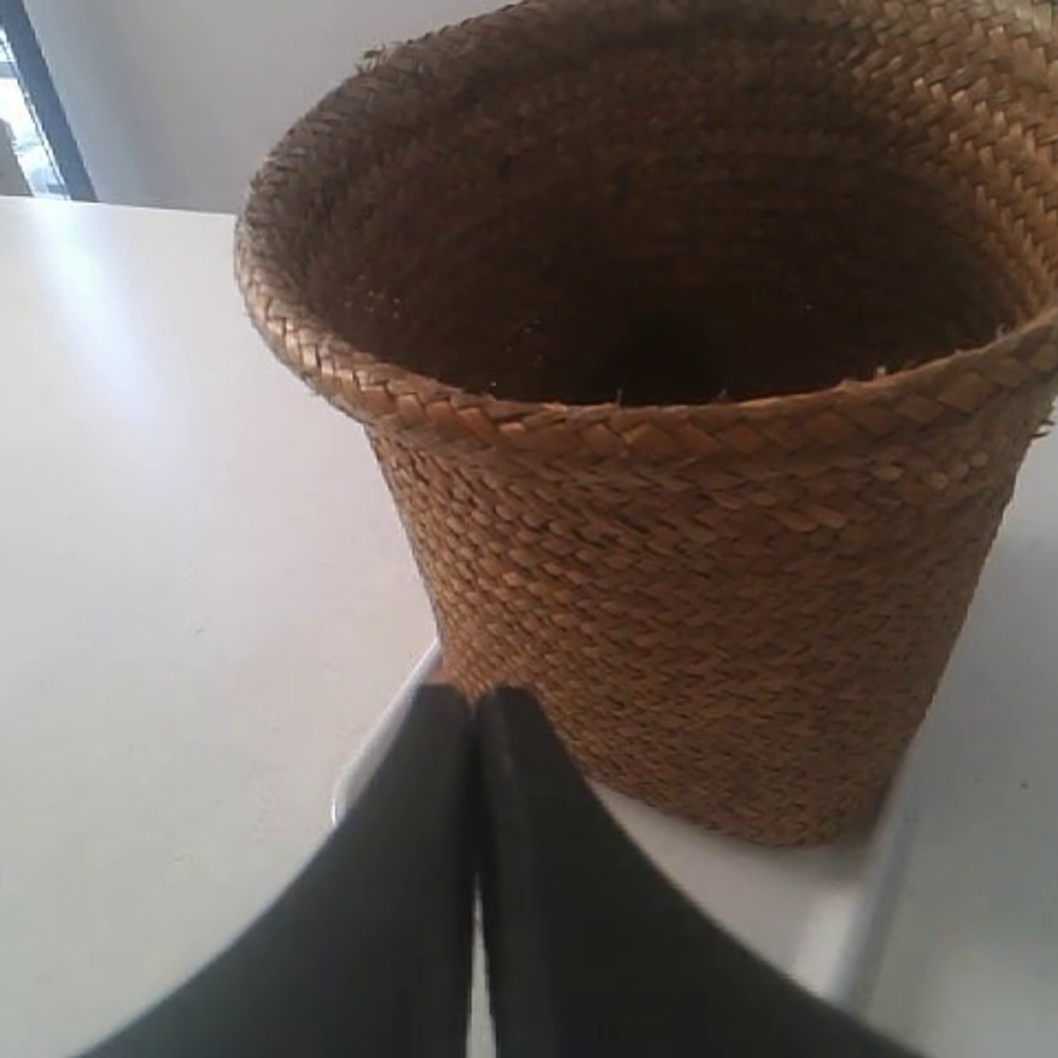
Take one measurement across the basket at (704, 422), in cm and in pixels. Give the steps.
True span ≈ 24.3 cm
Opposite edges: (323, 101), (1012, 493)
Span in pixels = √((1012 − 323)² + (493 − 101)²) = 793 px
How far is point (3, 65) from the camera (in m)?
1.39
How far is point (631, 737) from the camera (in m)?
0.35
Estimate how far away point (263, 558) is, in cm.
54.4
